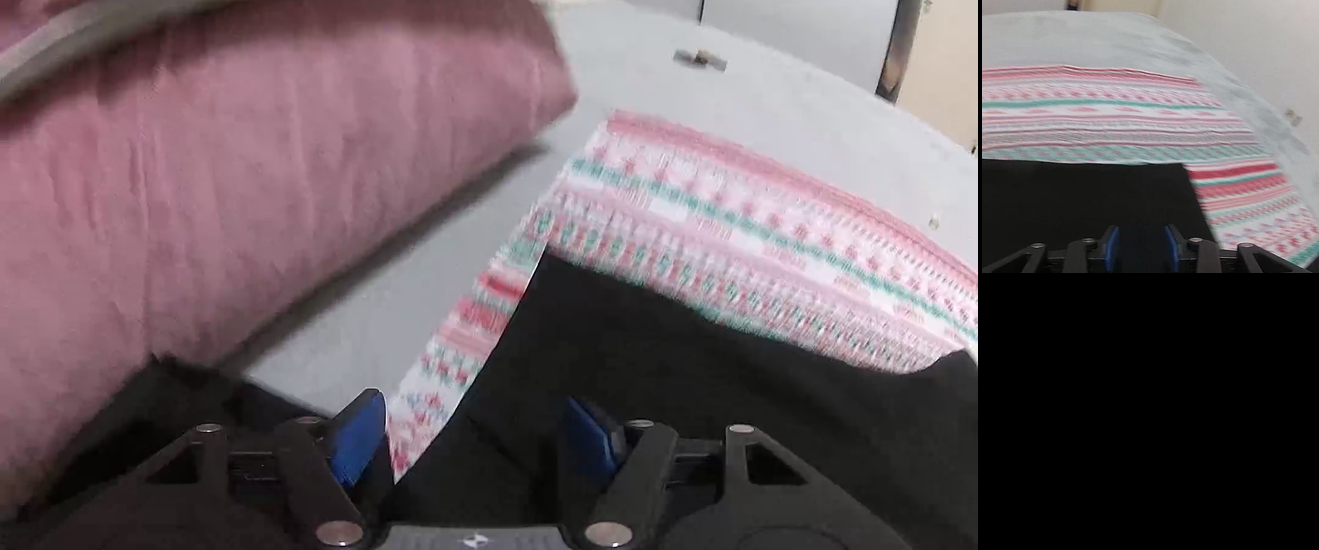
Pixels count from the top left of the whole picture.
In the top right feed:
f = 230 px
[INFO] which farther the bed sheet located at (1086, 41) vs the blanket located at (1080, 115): bed sheet
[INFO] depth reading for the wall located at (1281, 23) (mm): 1035
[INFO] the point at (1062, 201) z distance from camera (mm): 199
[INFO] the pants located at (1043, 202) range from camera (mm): 192
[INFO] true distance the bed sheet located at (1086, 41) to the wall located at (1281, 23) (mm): 1064
